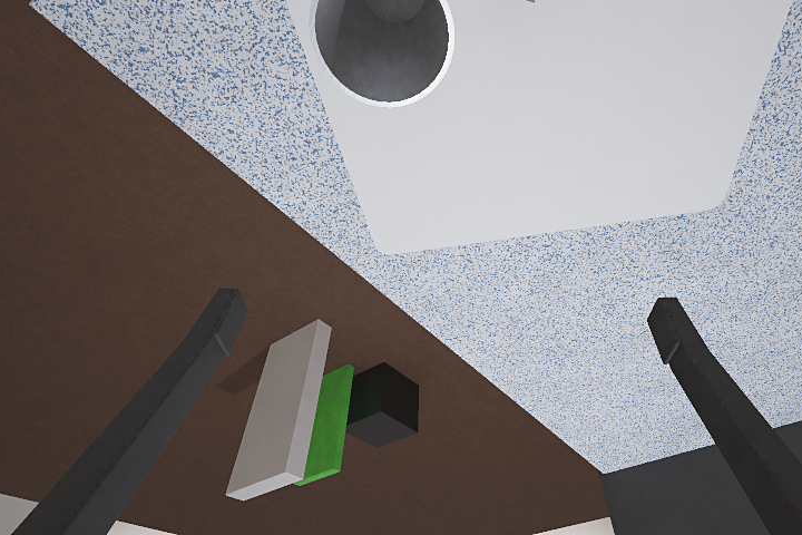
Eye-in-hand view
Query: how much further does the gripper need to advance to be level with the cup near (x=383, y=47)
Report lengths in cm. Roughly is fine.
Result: about 24 cm
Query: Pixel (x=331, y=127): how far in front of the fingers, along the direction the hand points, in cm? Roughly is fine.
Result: about 28 cm
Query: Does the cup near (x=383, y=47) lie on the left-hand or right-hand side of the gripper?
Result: left
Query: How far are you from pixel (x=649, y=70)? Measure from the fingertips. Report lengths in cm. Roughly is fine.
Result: about 34 cm
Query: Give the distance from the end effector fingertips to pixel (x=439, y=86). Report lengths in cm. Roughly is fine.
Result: about 29 cm
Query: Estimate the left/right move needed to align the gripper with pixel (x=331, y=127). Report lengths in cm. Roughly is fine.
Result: left by 11 cm
